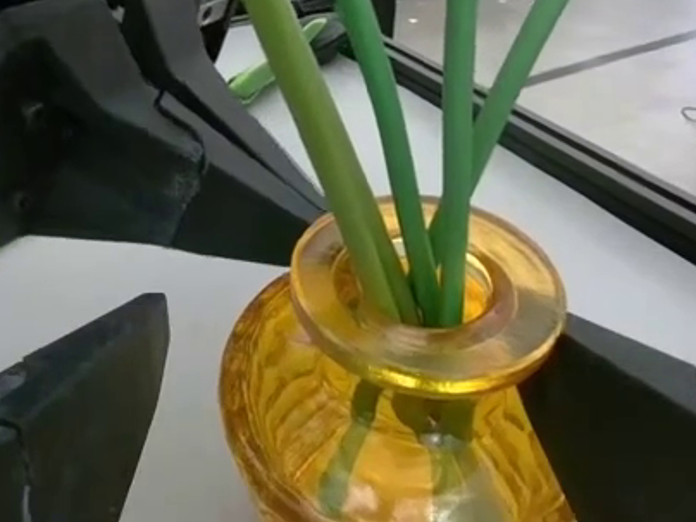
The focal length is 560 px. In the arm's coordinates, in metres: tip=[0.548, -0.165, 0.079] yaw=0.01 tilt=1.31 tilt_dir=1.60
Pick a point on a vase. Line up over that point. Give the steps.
Vase: pixel (414, 372)
Where the gripper would land: (342, 314)
Gap right in the image ≈ 0.010 m
Gap up in the image ≈ -0.023 m
Image right, in the arm's axes = (cos(yaw), sin(yaw)) = (cos(0.01), sin(0.01)) = (1.000, 0.010)
Image up, in the arm's axes = (-sin(yaw), cos(yaw)) = (-0.010, 1.000)
Move = gap right × image right + gap up × image up = 0.010 × (1.000, 0.010) + (-0.023) × (-0.010, 1.000) = (0.010, -0.023) m
Goal = tip + move = (0.548, -0.165) + (0.010, -0.023) = (0.558, -0.188) m
Length of the move = √(0.010² + (-0.023)²) = 0.025 m
Already lined up (within 0.02 m)? 0.025 ≥ 0.02, so no
